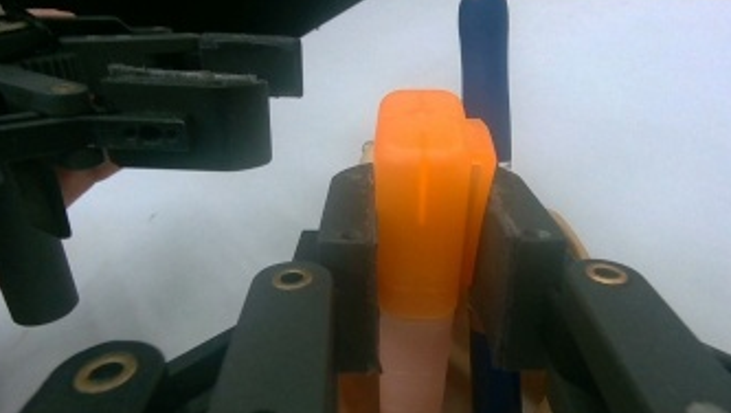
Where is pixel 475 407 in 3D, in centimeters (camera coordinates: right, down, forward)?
(2.7, 4.8, 11.3)

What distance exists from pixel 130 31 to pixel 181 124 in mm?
96

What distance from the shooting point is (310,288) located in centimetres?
6.7

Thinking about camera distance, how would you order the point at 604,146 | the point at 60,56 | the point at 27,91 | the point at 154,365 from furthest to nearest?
the point at 604,146
the point at 60,56
the point at 27,91
the point at 154,365

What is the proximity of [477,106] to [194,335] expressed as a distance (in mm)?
183

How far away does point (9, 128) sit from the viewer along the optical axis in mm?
111

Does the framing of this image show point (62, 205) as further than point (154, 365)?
Yes

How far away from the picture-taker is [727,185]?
0.640 feet

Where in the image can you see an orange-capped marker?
[422, 198]

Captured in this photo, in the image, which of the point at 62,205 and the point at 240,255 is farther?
the point at 240,255

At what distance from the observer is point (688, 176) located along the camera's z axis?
0.673 feet

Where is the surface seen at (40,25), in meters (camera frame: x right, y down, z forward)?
(-0.110, -0.061, 0.166)

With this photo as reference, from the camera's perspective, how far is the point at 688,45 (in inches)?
10.90

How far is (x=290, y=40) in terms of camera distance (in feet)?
0.615

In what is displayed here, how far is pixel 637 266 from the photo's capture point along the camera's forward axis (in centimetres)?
18.1

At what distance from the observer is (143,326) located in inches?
9.81

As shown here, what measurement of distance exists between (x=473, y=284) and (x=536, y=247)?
2.2 centimetres

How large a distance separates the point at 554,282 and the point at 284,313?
43 millimetres
